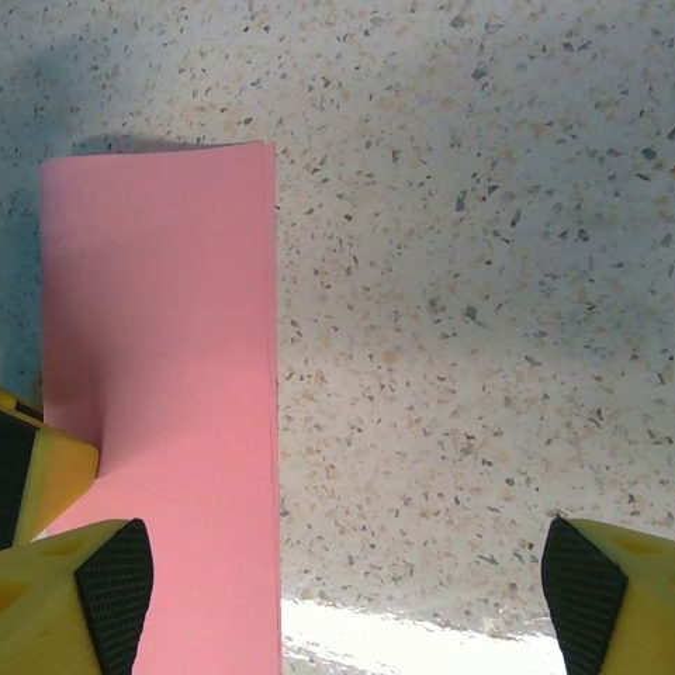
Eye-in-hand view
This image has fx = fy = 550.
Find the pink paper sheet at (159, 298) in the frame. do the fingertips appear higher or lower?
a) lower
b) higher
a
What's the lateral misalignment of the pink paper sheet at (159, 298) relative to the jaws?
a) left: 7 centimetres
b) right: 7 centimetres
a
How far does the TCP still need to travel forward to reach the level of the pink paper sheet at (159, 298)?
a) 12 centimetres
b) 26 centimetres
a
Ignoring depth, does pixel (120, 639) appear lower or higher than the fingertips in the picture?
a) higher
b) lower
b
